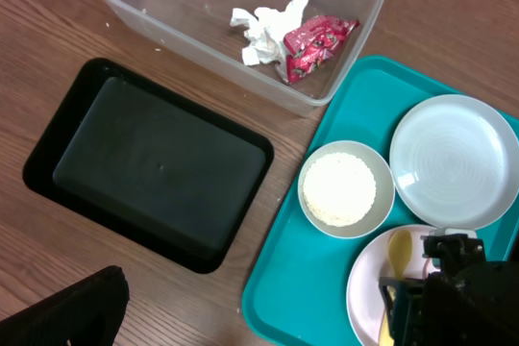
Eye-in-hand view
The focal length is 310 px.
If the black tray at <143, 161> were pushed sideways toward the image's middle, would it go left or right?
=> Right.
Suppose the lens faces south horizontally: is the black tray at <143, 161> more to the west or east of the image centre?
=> East.
